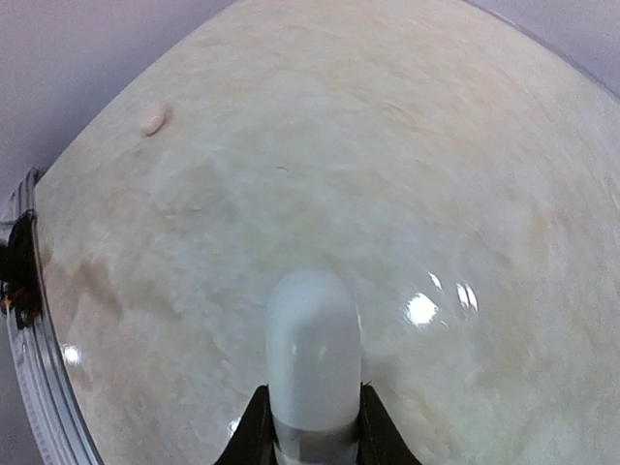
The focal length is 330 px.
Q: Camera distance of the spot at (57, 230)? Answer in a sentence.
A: Its depth is about 15.5 inches.
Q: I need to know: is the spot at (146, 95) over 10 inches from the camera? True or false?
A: True
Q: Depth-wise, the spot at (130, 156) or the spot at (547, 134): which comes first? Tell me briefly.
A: Looks like the spot at (547, 134).
